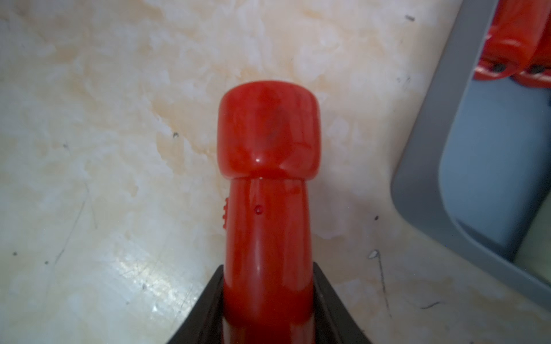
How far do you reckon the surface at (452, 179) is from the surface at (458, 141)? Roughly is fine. 0.03m
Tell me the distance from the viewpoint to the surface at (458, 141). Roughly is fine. 0.14m
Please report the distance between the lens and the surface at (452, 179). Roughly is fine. 0.13m
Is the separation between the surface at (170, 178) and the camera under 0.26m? Yes
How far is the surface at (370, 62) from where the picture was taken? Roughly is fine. 0.15m
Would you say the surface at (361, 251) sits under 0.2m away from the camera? Yes
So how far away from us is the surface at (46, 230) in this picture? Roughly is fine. 0.11m
